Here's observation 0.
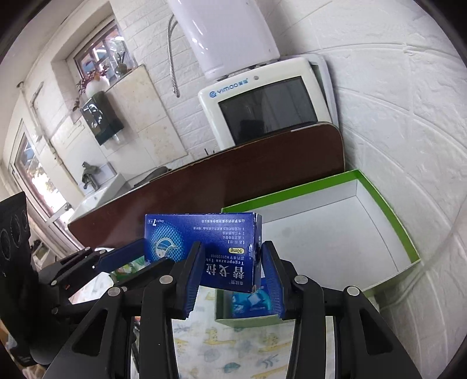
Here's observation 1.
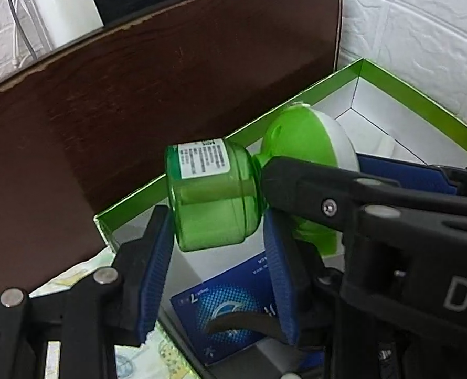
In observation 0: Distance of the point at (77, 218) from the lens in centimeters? Approximately 40.3 cm
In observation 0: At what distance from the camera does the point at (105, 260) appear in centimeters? Approximately 12.0 cm
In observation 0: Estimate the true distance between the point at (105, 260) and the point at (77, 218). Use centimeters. Approximately 46.7 cm
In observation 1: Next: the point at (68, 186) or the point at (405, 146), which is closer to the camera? The point at (68, 186)
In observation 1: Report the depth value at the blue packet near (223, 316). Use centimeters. Approximately 17.1 cm
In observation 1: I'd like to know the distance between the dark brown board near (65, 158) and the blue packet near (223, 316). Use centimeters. Approximately 12.2 cm
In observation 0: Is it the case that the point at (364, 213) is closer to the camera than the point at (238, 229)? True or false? False
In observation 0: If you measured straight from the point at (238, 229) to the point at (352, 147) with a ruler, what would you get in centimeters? Approximately 28.8 cm
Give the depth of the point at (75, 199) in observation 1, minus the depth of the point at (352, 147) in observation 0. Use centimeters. -8.3 cm
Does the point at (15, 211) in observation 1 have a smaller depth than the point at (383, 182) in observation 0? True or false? True
